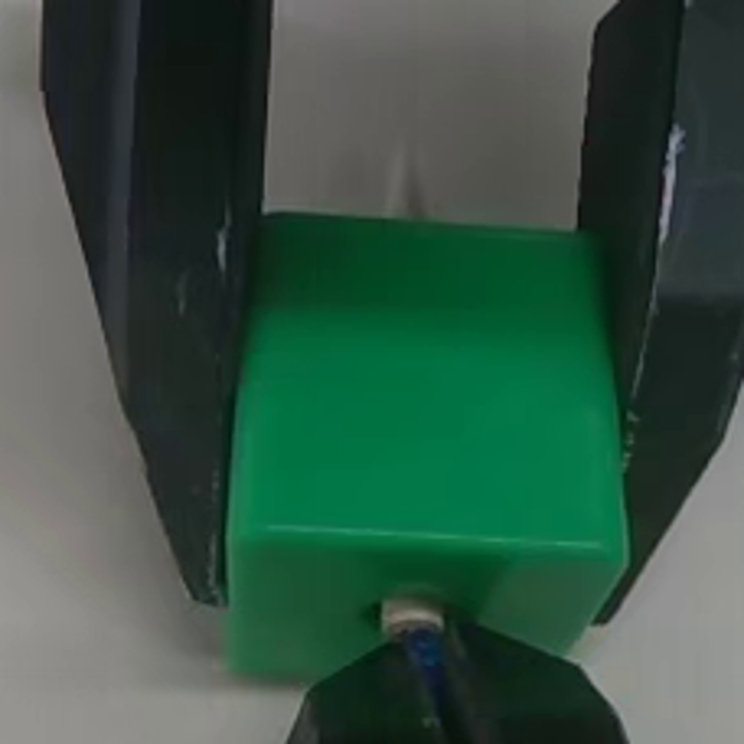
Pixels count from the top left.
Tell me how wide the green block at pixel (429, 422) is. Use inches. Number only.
1.1

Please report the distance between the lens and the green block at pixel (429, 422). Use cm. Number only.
9.5

